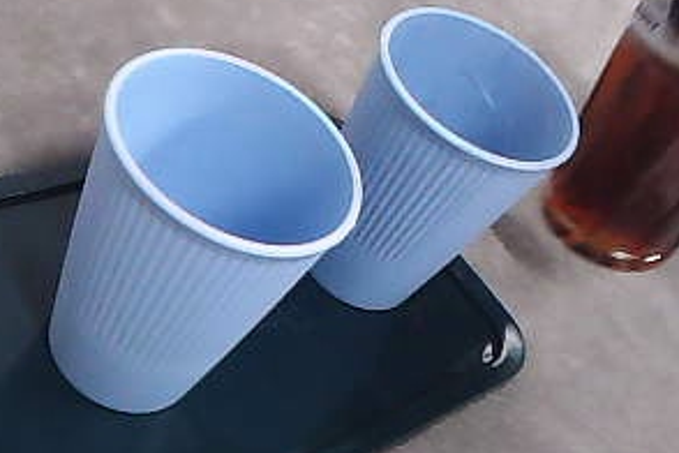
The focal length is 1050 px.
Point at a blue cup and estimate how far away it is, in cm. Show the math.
Pixel: (225, 181)
Edges: (50, 335), (294, 90)
Size in pixels = √((294 − 50)² + (335 − 90)²) = 346 px
Real size ≈ 11.9 cm
Depth = focal length × real size ÷ size in pixels = 1050 × 11.9 ÷ 346 = 36.1 cm
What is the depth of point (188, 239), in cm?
29.1
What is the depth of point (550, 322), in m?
0.51
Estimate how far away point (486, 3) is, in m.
0.68
